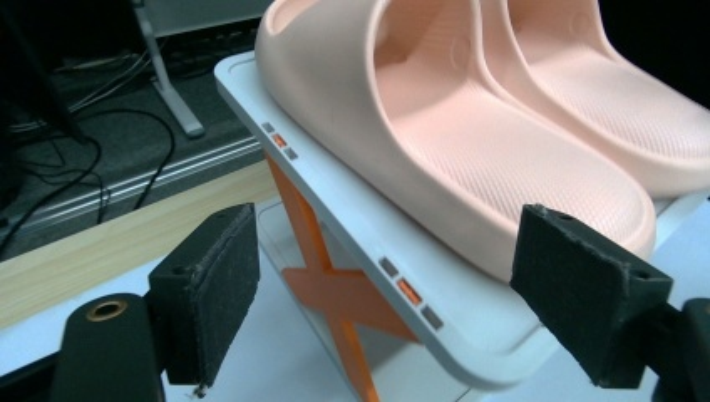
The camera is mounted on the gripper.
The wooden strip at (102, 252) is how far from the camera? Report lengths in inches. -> 14.4 in
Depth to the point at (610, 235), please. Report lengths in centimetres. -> 13.4 cm
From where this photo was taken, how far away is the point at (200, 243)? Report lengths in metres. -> 0.076 m
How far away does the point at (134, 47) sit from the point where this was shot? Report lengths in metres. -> 1.887 m
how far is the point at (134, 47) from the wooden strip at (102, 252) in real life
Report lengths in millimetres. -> 1963 mm
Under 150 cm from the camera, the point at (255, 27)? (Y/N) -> N
